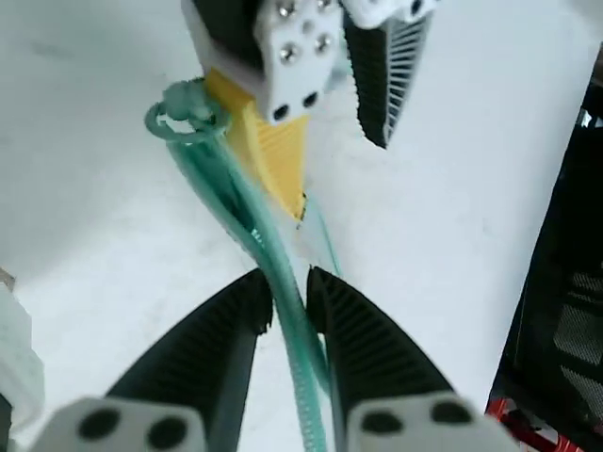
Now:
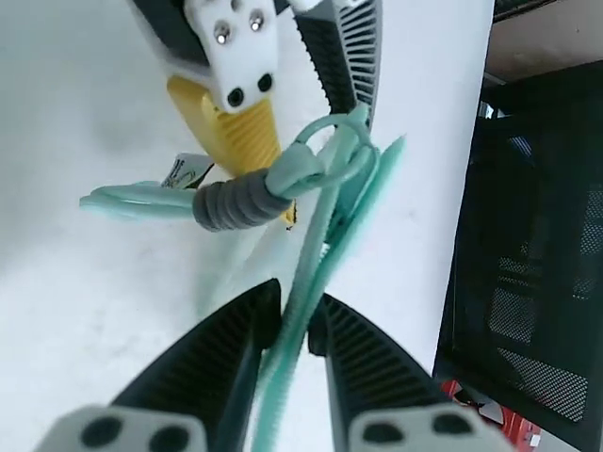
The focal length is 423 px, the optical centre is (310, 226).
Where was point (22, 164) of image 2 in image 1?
[97, 175]
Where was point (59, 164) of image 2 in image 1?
[132, 177]
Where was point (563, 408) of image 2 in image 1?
out of view
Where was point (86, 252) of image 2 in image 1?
[148, 265]
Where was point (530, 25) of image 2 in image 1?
out of view
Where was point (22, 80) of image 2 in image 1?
[104, 94]
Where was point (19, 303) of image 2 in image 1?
[80, 310]
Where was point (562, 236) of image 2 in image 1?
out of view
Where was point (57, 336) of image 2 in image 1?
[112, 345]
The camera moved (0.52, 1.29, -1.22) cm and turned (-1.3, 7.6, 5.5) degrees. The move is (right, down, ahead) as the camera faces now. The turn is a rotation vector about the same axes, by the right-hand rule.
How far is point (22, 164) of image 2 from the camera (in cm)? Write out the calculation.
In image 1: (97, 175)
Lens distortion: small
Without the rotation = (97, 175) rotated by (1.3, -7.6, -5.5) degrees = (16, 186)
Shift in y = 186 - 164 = 22 px
Pixels from centre = 186 - 226 = -40 px
Depth = (focal length × move down - pixels from centre × move ahead) / shift = (423 × 1.29 - (-40) × (-1.22)) / 22 = (545.67 - 48.8) / 22 = 496.87 / 22 = 22.6 cm
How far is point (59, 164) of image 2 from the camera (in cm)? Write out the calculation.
In image 1: (132, 177)
Lens distortion: small
Without the rotation = (132, 177) rotated by (1.3, -7.6, -5.5) degrees = (56, 185)
Shift in y = 185 - 164 = 21 px
Pixels from centre = 185 - 226 = -41 px
Depth = (focal length × move down - pixels from centre × move ahead) / shift = (423 × 1.29 - (-41) × (-1.22)) / 21 = (545.67 - 50.02) / 21 = 495.65 / 21 = 23.6 cm
